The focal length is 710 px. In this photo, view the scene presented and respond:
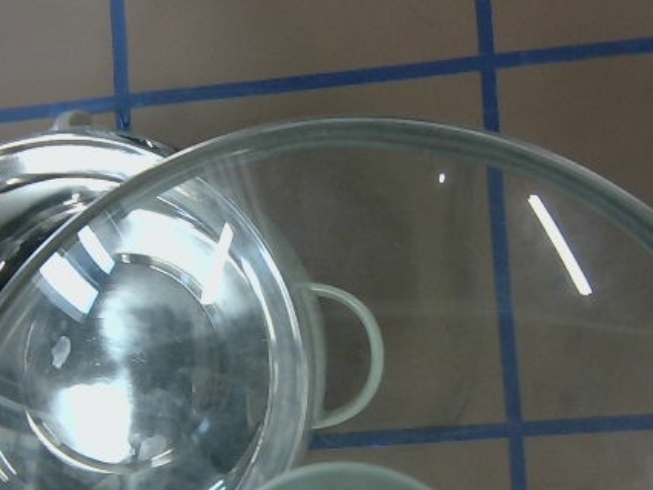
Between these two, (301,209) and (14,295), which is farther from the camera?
(301,209)

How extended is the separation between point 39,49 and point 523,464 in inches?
16.72

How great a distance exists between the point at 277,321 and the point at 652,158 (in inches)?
11.90

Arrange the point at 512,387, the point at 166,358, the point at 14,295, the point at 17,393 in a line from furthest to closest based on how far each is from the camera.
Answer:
the point at 512,387
the point at 166,358
the point at 17,393
the point at 14,295

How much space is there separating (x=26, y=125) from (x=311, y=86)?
196mm

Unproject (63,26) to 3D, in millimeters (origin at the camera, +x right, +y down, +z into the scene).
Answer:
(-179, -149, 486)

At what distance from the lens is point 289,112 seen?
1.560 ft

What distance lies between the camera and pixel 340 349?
464mm

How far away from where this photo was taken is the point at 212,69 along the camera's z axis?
1.573 feet

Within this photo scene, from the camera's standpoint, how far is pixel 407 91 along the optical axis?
0.473 metres

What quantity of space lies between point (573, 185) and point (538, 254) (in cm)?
28.2

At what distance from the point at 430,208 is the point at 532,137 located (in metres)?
0.082

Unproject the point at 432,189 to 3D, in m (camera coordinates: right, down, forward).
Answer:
(0.066, -0.034, 0.452)

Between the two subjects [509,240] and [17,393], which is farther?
[509,240]

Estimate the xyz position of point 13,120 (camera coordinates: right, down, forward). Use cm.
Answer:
(-21.5, -8.6, 48.3)

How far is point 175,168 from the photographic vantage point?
20.4cm

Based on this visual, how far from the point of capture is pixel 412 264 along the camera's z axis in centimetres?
45.7

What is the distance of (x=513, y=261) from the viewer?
18.17 inches

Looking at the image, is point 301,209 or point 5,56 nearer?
point 301,209

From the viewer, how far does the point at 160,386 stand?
275 millimetres

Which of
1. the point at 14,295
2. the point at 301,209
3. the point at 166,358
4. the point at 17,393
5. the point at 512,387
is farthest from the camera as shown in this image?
the point at 512,387

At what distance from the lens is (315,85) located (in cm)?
47.6

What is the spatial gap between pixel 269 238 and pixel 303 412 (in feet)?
0.255
